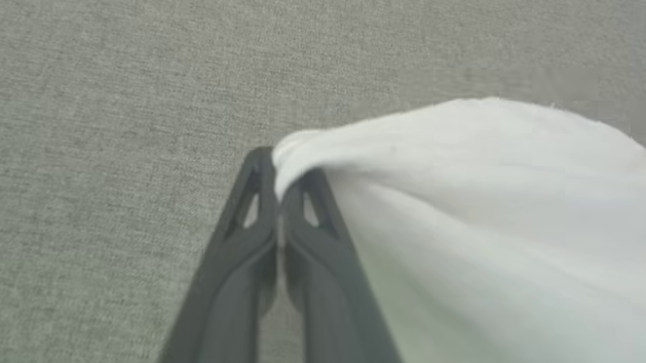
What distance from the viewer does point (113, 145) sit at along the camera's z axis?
17.9 centimetres

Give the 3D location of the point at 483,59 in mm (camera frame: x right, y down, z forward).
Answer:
(80, -62, 253)

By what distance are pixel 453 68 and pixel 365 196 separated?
0.159 m

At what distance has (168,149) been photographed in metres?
0.183

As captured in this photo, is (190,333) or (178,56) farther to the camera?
(178,56)

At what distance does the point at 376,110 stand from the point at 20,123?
5.50 inches

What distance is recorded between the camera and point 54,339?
0.145 metres

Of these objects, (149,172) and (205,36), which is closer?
(149,172)

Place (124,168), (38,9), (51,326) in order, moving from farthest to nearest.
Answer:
(38,9), (124,168), (51,326)

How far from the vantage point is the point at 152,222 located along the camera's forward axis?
0.551 feet

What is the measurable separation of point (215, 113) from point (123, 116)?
0.034m

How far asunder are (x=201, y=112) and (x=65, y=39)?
2.69 inches

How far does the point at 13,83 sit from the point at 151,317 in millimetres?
107

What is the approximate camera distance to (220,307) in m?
0.070

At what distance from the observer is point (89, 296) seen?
0.501 feet

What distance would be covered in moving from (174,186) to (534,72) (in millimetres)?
187

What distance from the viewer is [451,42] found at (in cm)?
25.5

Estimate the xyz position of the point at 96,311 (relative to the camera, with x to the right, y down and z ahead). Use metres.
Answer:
(-0.068, 0.038, 0.151)

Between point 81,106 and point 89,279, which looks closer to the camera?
point 89,279

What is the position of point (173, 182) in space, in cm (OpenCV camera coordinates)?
(-5.3, 0.0, 17.7)

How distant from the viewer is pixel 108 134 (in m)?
0.181

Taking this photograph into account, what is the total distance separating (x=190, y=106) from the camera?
0.196 meters

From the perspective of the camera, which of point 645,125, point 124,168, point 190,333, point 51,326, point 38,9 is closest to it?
point 190,333
